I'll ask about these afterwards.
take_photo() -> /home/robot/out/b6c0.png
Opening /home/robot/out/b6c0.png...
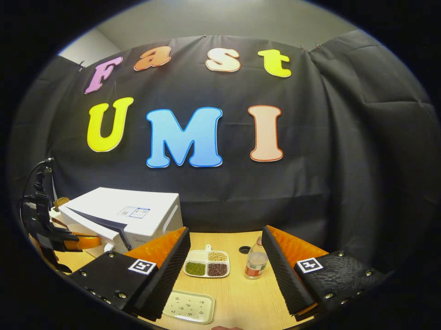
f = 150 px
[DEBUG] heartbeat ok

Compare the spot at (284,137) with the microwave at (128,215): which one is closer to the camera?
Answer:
microwave at (128,215)
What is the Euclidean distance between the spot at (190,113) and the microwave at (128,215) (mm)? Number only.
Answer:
500
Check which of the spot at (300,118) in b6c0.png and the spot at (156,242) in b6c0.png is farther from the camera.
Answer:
spot at (300,118) in b6c0.png
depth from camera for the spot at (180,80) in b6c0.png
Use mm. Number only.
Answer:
570
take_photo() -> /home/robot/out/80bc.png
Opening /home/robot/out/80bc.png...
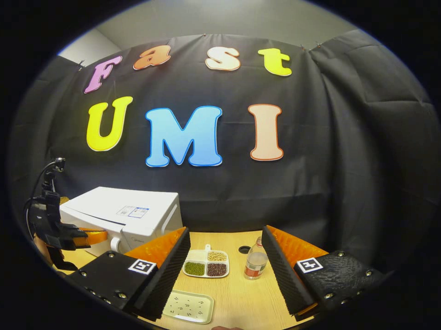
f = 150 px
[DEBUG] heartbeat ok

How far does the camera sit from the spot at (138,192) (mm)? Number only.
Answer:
495
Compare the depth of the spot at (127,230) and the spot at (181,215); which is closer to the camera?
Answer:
spot at (127,230)
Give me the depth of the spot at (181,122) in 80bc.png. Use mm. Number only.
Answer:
579
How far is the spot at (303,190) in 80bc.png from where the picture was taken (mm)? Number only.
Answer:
587
